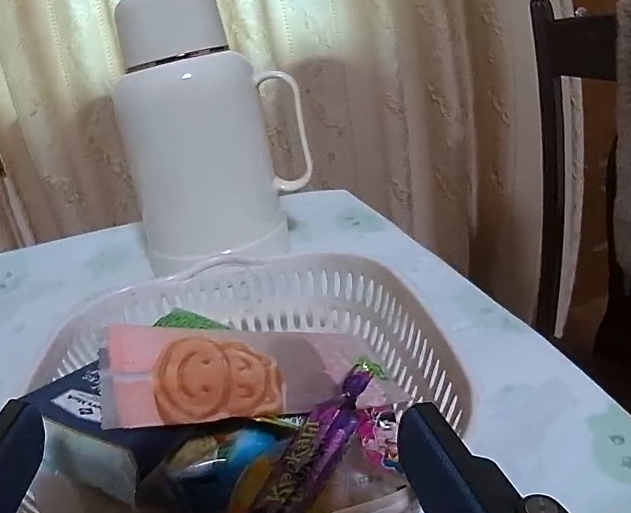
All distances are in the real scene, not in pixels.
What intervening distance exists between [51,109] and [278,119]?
16.81 inches

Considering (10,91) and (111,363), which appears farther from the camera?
(10,91)

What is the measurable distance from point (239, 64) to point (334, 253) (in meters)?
0.197

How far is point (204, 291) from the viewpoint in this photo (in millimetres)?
248

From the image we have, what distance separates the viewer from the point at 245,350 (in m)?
0.173

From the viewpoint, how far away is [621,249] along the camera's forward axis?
574 mm

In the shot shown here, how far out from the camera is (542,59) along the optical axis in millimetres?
634

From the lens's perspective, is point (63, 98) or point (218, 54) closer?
point (218, 54)

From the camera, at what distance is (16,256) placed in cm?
51.1

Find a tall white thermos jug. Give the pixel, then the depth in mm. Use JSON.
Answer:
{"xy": [201, 145], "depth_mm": 353}

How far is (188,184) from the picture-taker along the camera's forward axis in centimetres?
36.2

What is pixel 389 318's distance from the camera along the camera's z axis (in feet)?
0.724

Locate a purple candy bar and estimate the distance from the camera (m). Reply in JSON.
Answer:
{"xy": [312, 466], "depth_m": 0.138}

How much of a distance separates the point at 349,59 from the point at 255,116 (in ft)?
2.229

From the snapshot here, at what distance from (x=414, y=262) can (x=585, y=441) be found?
218 millimetres

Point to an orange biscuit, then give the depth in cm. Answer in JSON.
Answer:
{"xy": [209, 383], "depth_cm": 15.6}

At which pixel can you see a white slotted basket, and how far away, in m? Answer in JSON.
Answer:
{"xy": [376, 288], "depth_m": 0.233}

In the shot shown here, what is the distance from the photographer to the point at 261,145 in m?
0.385

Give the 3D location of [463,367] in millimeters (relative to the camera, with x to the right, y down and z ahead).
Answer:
(49, 35, 152)

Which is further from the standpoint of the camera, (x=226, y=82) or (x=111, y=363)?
(x=226, y=82)

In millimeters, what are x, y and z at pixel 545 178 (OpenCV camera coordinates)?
(368, -122, 704)
